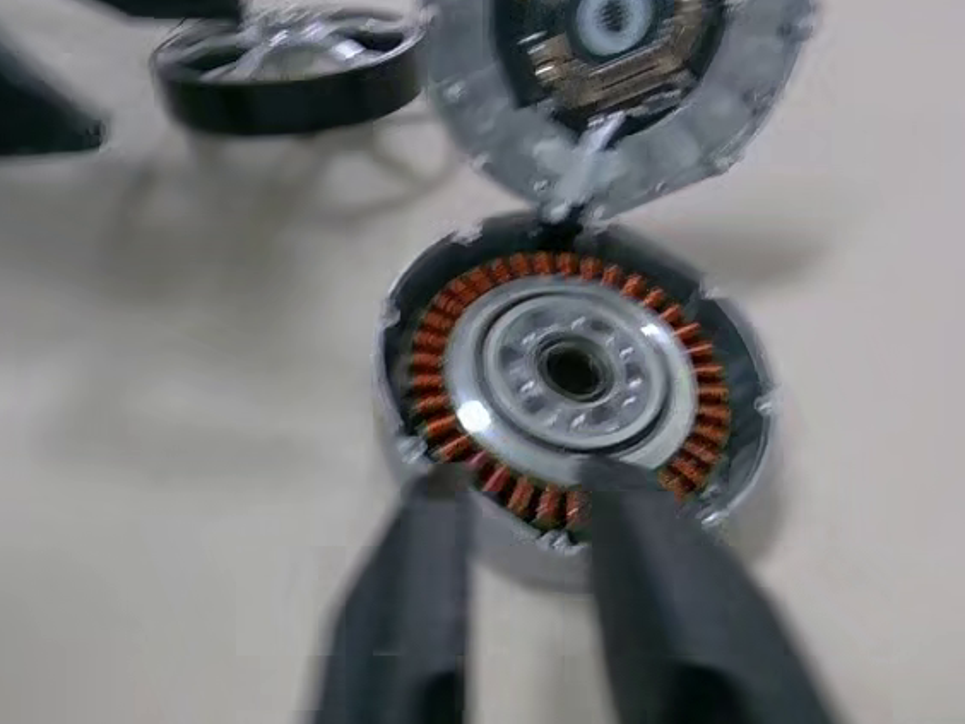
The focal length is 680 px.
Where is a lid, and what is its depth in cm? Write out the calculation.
Location: (594, 105)
Edges: (437, 109), (770, 109)
Span in the image = 770 - 437 = 333 px
Real span: about 8.1 cm
Distance from the camera = focal length * real span / span in the image = 680 * 8.1 / 333 = 16.5 cm
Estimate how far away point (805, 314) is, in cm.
19.9
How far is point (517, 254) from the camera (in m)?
0.18
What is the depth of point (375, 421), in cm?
16.9
